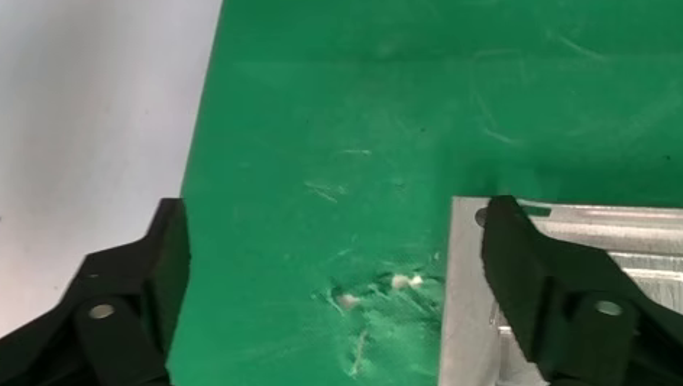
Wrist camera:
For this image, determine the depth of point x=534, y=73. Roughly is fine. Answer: 29 cm
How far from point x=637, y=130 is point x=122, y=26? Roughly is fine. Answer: 38 cm
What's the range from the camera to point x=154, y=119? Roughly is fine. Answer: 44 cm
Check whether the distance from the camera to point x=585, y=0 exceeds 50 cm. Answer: nope
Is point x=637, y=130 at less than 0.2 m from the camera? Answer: nope
